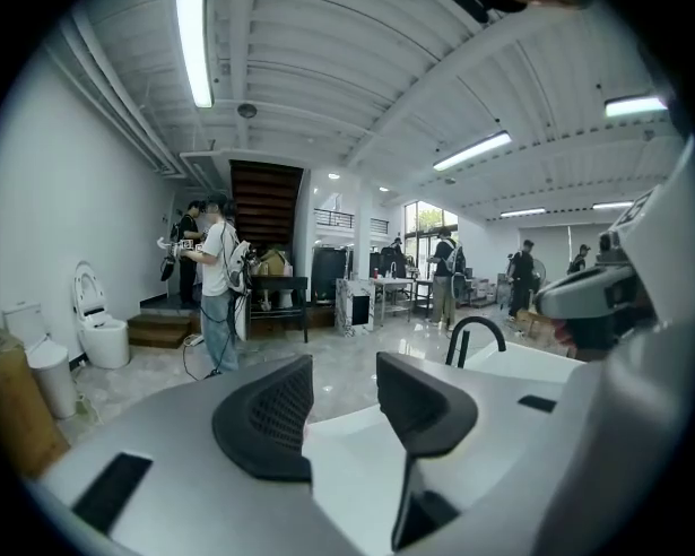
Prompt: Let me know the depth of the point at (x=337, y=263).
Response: 3.00 m

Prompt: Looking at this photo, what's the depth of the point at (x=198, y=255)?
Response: 1.05 m

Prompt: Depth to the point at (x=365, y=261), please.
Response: 2.99 m

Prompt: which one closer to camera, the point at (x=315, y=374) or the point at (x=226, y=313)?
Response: the point at (x=226, y=313)

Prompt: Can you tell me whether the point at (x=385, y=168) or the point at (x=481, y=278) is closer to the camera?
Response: the point at (x=385, y=168)

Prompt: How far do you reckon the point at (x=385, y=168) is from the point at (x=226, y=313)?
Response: 3.43 m

